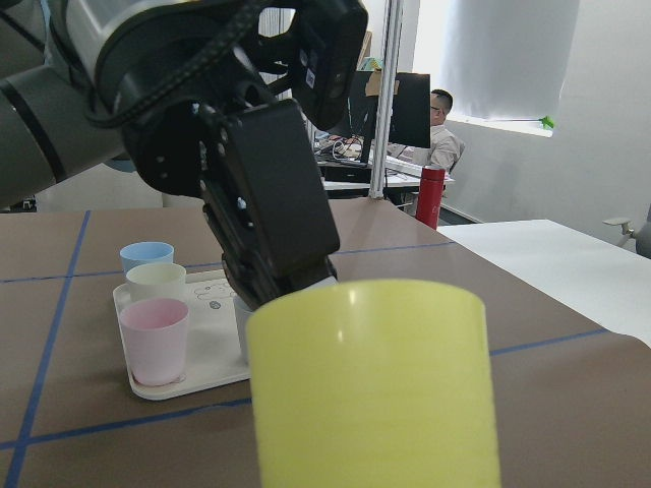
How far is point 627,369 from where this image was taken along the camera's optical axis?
2.091 ft

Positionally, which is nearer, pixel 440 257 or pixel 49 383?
pixel 49 383

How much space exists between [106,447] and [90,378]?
0.12m

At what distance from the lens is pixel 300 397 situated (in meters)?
0.14

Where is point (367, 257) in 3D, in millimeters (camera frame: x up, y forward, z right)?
(-31, 965, 84)

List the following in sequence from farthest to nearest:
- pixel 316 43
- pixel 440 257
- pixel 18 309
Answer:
1. pixel 440 257
2. pixel 18 309
3. pixel 316 43

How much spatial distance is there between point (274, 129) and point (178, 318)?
0.44 m

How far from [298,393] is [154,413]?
0.43m

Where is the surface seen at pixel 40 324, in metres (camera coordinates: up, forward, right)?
(-0.116, 0.659, -0.403)

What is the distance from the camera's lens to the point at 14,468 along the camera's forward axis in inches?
16.91

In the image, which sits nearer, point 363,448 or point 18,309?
point 363,448

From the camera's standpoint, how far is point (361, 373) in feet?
0.43

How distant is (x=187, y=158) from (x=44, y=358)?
49.2cm

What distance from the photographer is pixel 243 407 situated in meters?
0.53

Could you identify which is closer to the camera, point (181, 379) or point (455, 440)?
point (455, 440)

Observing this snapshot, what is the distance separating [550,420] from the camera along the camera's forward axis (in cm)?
53.4

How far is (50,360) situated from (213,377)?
0.21 meters

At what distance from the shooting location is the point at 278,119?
0.605 feet

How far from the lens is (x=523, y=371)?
2.038 feet

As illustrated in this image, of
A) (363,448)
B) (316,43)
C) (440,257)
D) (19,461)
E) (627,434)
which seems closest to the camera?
(363,448)

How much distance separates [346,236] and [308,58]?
2.757ft

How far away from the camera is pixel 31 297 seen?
0.73m

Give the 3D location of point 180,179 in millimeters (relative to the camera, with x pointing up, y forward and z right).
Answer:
(32, 241, -75)
